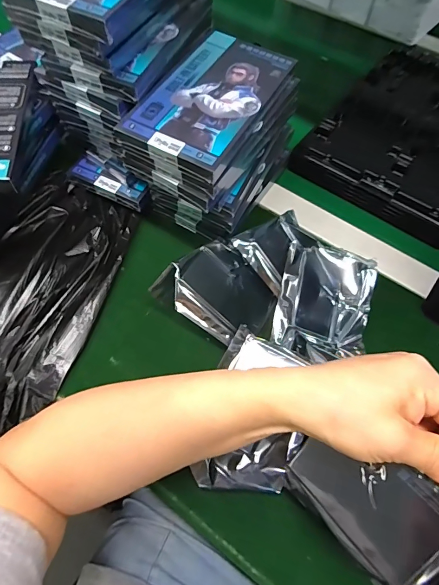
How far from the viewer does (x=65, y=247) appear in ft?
1.32

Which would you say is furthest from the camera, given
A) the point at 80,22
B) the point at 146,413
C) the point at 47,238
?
the point at 47,238

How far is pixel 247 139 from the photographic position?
1.060 ft

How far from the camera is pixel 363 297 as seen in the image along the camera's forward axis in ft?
1.23

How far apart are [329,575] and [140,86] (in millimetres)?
415

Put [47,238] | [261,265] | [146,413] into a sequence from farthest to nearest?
[47,238], [261,265], [146,413]

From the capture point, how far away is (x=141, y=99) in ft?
1.05

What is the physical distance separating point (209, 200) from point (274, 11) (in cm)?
65.8

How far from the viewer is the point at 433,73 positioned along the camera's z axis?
0.54 m

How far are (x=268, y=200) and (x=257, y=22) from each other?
558 mm

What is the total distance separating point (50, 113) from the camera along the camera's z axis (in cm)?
38.5

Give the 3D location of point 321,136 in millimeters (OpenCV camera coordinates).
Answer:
(133, -202, 480)

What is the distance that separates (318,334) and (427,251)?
0.19 metres

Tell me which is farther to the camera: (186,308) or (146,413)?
(186,308)

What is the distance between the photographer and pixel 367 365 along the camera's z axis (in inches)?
8.44

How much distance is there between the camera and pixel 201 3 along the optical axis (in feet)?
1.24

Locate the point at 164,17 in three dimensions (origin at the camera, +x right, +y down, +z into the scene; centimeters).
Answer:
(-5.1, -25.4, 34.1)

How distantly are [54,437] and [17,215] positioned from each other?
0.26m

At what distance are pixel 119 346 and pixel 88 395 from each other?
0.313ft

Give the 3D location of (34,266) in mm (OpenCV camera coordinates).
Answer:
(-193, -27, 386)

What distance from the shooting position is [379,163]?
451mm

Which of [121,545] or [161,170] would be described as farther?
[121,545]
